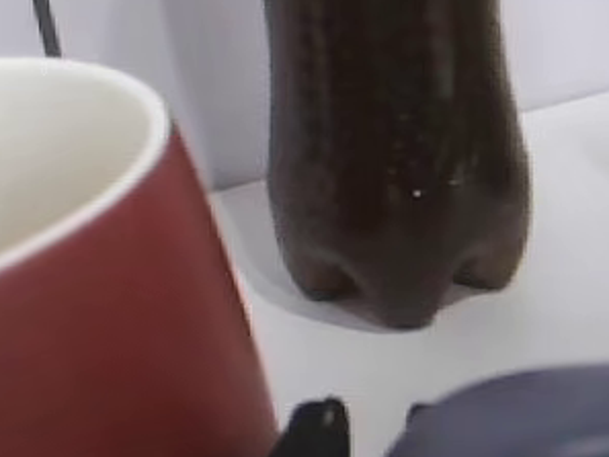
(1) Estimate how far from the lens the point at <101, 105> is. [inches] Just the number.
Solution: 5.5
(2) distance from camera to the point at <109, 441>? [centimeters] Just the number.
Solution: 9.9
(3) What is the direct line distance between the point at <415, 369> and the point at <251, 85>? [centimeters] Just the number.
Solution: 12.3
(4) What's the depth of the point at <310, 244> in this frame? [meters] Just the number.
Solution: 0.224
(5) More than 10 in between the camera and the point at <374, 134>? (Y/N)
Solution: N
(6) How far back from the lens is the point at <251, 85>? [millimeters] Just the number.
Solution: 304
